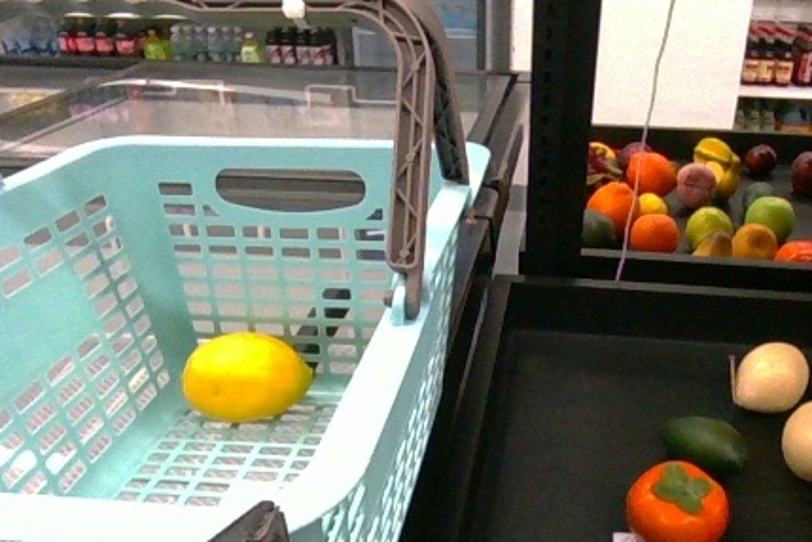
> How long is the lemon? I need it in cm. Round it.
around 9 centimetres
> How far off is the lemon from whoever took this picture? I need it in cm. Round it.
around 51 centimetres
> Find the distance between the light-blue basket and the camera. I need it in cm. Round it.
around 19 centimetres
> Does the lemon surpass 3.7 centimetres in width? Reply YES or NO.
YES
